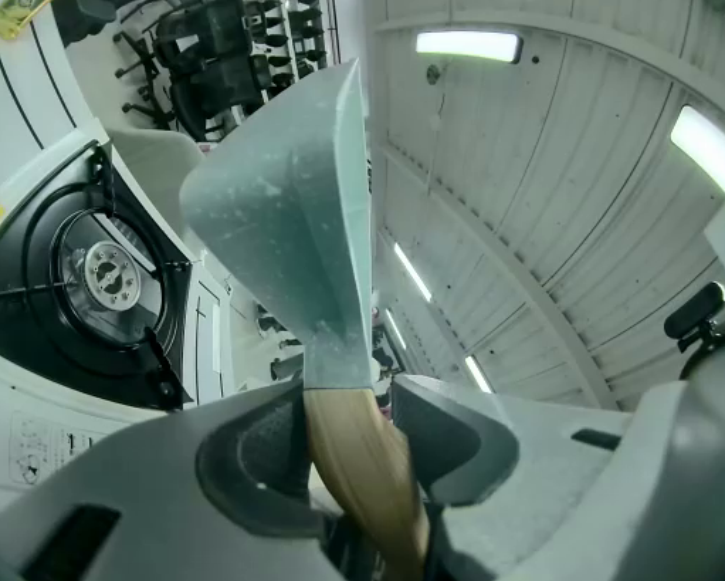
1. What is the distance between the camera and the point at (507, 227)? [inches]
It's 71.1 in away.
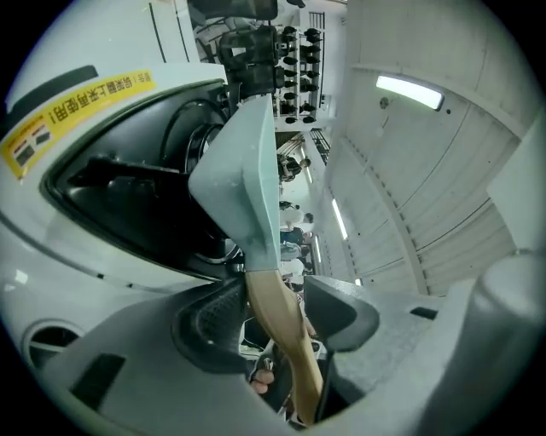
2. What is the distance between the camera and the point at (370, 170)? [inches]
It's 83.9 in away.
